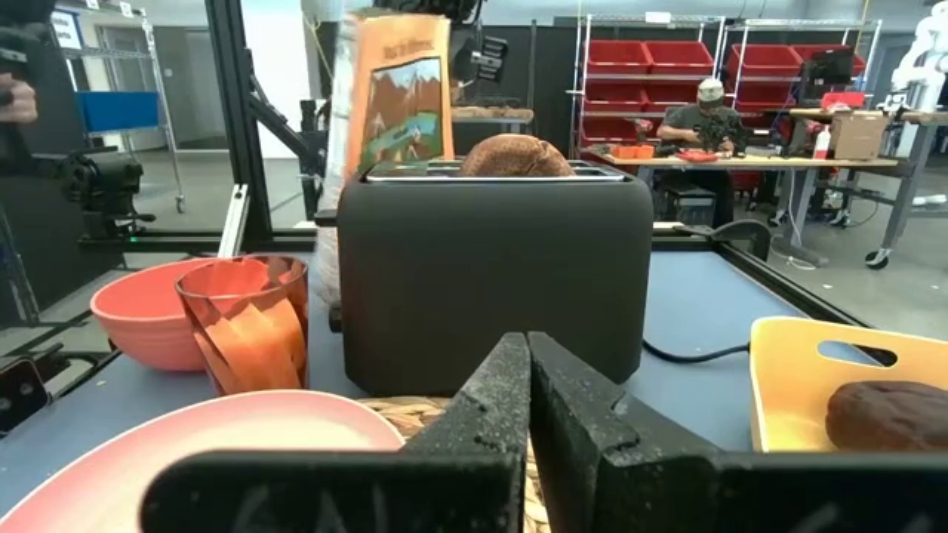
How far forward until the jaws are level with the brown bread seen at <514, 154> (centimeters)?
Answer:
25.2 cm forward.
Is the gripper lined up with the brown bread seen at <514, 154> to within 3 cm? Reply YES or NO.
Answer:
YES
